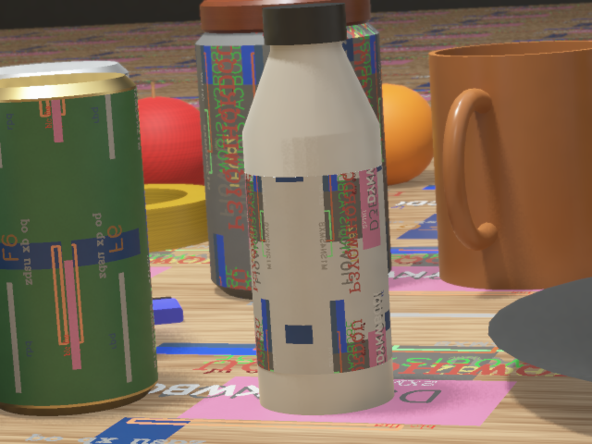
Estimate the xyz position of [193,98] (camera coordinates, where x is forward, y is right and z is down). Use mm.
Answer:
(2018, -109, -131)

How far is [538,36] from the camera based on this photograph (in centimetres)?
268.3

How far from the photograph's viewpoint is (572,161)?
87.5 centimetres

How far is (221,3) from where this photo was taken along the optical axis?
0.880 meters

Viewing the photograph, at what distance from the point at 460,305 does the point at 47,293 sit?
23.4 cm

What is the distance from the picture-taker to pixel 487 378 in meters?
0.717

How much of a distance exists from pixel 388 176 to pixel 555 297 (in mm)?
475

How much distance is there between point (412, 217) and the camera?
3.663 feet

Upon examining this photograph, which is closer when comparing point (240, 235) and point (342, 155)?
point (342, 155)

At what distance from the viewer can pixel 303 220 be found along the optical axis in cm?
66.8

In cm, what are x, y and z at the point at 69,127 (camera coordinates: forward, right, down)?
(68.2, -8.1, -3.4)

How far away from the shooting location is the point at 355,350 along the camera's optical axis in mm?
677

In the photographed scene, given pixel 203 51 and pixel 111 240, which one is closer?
pixel 111 240

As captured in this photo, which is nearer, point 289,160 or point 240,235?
point 289,160

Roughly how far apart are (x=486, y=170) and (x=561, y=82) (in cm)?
5.3

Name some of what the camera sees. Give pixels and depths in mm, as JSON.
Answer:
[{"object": "mug", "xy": [512, 163], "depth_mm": 873}, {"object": "bottle", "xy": [316, 222], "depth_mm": 667}]

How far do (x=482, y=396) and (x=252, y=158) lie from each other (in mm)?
121

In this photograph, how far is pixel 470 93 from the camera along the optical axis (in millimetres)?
858
